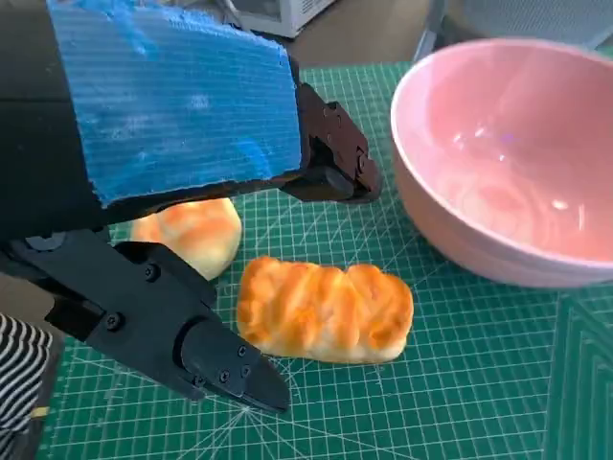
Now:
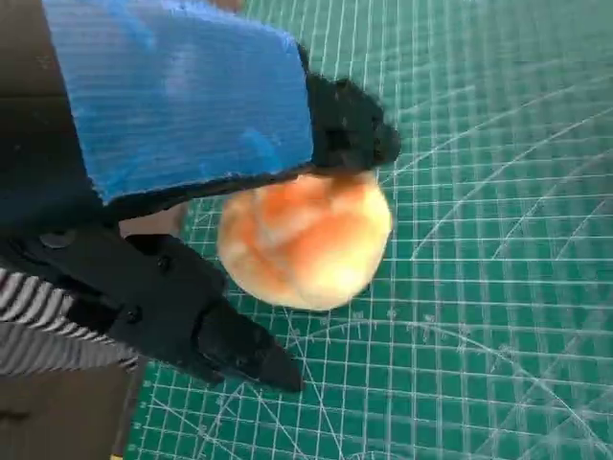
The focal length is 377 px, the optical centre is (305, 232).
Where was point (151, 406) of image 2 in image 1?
[73, 363]
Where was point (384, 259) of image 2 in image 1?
[239, 249]
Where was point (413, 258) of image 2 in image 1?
[256, 247]
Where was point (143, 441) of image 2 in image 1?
[66, 387]
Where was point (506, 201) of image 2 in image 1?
[305, 215]
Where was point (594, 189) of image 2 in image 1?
[346, 207]
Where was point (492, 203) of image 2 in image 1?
[298, 216]
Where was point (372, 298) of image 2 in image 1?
[232, 272]
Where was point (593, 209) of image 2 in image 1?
[346, 217]
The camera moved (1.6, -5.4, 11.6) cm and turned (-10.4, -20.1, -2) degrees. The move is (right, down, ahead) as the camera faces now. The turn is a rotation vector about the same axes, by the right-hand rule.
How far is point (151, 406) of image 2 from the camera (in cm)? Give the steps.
In image 1: (73, 363)
Lens distortion: small
Without the rotation = (73, 363) rotated by (10.4, 20.1, 2) degrees = (231, 273)
Disparity in y = 273 - 406 = -133 px
Pixels from centre = 273 - 232 = 41 px
Depth = (focal length * move down - pixels from centre * move ahead) / disparity = (377 * (-5.4) - 41 * 11.6) / (-133) = (-2035.8 - 475.6) / (-133) = -2511.4 / (-133) = 18.9 cm
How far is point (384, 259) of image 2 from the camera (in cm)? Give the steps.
In image 1: (239, 249)
Lens distortion: small
Without the rotation = (239, 249) rotated by (10.4, 20.1, 2) degrees = (374, 180)
Disparity in y = 180 - 259 = -79 px
Pixels from centre = 180 - 232 = -52 px
Depth = (focal length * move down - pixels from centre * move ahead) / disparity = (377 * (-5.4) - (-52) * 11.6) / (-79) = (-2035.8 - (-603.2)) / (-79) = -1432.6 / (-79) = 18.1 cm
